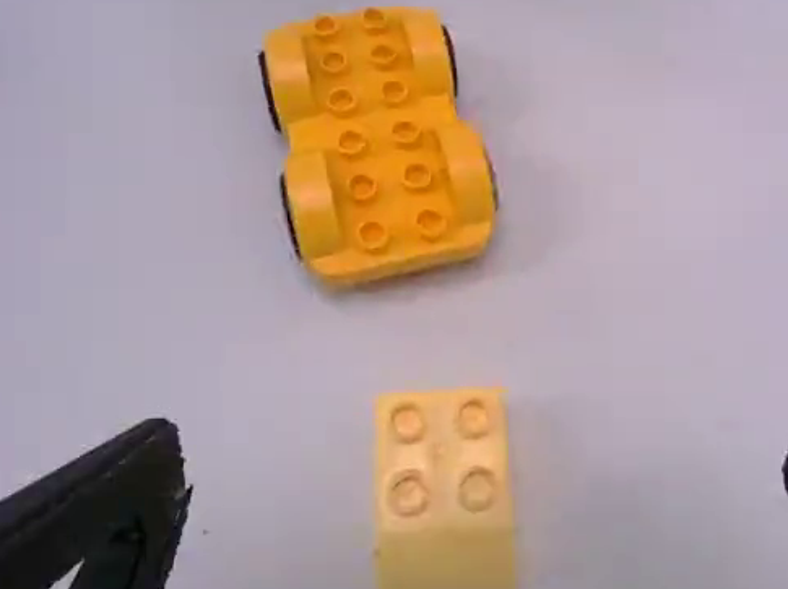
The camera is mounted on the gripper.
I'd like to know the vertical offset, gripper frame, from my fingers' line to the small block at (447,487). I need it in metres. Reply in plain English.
Move 0.046 m down.
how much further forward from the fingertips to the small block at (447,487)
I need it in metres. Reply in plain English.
Looks like 0.033 m.
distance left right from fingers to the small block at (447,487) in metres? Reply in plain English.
0.009 m left or so.
